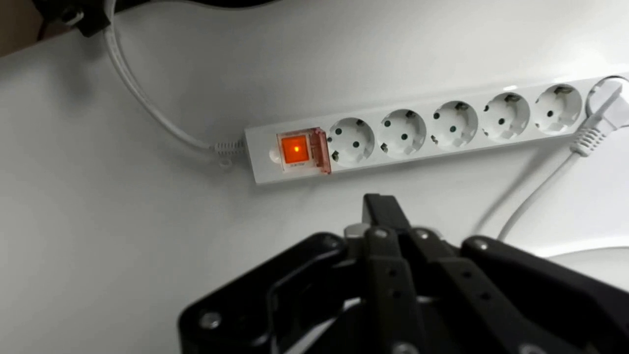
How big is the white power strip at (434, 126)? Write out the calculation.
Actual size ≈ 28.1 cm
Opposite edges: (249, 157), (583, 103)
Apparent size = √((583 - 249)² + (157 - 103)²) = 338 px
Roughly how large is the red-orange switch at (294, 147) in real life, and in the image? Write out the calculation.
Actual size ≈ 2.3 cm
Opposite edges: (293, 136), (297, 162)
Apparent size = √((297 - 293)² + (162 - 136)²) = 26 px
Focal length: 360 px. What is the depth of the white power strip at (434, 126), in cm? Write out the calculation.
Distance from the camera = focal length × actual size / apparent size = 360 × 28.1 / 338 = 29.9 cm
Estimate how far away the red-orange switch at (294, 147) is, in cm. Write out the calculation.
Distance from the camera = focal length × actual size / apparent size = 360 × 2.3 / 26 = 31.8 cm
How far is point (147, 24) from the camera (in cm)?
30.0
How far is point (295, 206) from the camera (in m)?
0.355
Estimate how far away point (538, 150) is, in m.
0.347
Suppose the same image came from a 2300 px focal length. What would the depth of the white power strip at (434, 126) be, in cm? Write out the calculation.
Distance from the camera = focal length × actual size / apparent size = 2300 × 28.1 / 338 = 191.2 cm
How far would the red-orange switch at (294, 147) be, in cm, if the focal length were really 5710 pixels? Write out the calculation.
Distance from the camera = focal length × actual size / apparent size = 5710 × 2.3 / 26 = 505.1 cm
